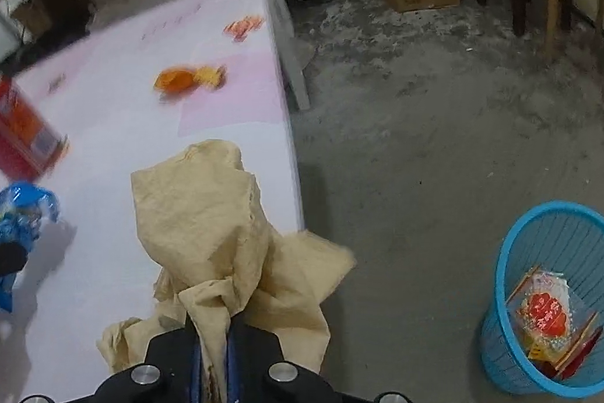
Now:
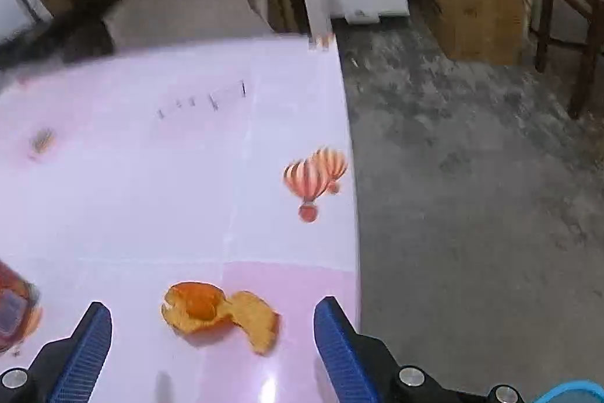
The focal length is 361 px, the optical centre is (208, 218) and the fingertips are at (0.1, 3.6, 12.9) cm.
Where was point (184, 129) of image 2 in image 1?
[161, 37]
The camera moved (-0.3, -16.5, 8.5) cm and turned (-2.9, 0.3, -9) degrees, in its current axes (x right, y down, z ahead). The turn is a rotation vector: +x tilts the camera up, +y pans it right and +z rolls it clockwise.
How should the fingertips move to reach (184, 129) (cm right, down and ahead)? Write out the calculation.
Match in image 1: (161, 37)
Lens distortion: too large to triangulate
Depth by eye ≈ 28.0 cm
Right of the camera ≈ -1.9 cm
Down from the camera ≈ -7.1 cm
From the fingertips = (right, down, depth) − fingertips = (-1.9, -7.1, 28.0) − (0.1, 3.6, 12.9) = (-2.0, -10.7, 15.1) cm
Between the fingers? no
